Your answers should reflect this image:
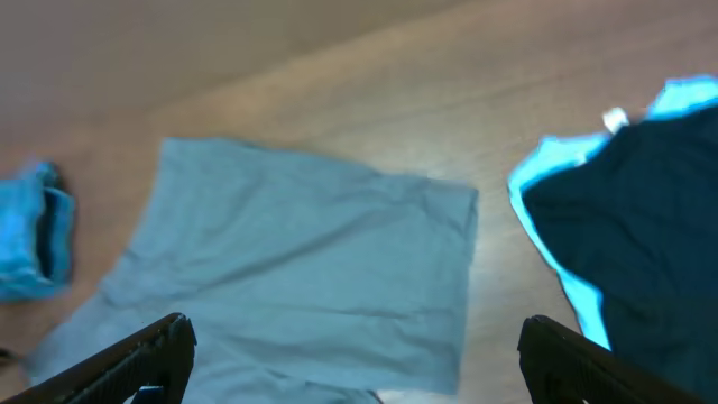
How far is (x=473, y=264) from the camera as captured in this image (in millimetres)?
479

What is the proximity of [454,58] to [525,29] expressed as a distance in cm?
11.3

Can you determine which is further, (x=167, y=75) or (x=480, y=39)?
(x=167, y=75)

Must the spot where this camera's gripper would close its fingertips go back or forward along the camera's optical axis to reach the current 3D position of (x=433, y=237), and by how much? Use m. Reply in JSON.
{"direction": "forward", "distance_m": 0.403}

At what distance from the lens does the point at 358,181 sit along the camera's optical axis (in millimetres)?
541

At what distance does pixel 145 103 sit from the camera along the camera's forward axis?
659mm

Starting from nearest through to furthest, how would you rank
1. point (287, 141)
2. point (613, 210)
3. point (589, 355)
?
point (589, 355) → point (613, 210) → point (287, 141)

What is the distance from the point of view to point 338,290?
1.664 ft

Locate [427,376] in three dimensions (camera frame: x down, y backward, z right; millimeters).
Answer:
(222, -456, 91)

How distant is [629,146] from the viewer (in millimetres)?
465

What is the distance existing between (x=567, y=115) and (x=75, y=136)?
84.1 centimetres

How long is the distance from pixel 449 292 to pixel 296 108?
0.37 metres

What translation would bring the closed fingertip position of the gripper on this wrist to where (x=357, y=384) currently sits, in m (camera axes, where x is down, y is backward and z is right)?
(0.204, -0.375, 0.002)

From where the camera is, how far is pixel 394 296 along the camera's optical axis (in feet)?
1.61

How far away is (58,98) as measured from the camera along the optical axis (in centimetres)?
59.5

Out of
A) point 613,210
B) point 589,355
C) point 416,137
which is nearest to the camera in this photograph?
point 589,355

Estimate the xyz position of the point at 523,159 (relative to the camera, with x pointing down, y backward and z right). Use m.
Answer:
(-0.056, -0.501, 0.231)

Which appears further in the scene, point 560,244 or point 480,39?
point 480,39

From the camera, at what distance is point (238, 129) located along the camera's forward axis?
60.8 cm

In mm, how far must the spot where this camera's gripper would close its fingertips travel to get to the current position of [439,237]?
418

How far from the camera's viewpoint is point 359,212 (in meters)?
0.53

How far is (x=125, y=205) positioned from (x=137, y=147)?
0.350ft

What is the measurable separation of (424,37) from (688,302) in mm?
490

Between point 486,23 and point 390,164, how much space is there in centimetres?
27.3

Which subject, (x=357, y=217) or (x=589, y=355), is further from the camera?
(x=357, y=217)

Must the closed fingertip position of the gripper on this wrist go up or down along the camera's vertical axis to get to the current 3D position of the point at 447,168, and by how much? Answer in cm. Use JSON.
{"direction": "up", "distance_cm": 8.0}

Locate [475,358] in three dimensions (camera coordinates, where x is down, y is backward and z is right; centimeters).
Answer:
(19.7, -45.0, 14.9)
